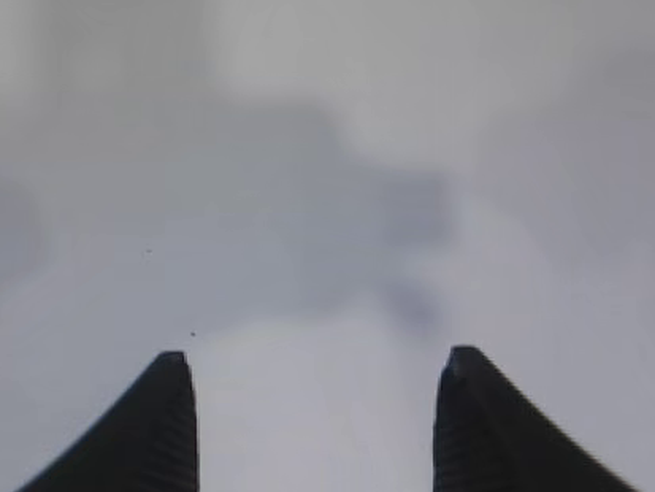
sensor-to-point (375, 175) distance = 23.4 cm.
camera-to-point (62, 253) distance = 22.7 cm.
point (425, 72) camera range = 23.6 cm.
point (584, 248) distance from viewpoint = 23.6 cm.
point (286, 305)–point (46, 235) distance = 7.3 cm.
point (37, 61) camera range = 23.0 cm.
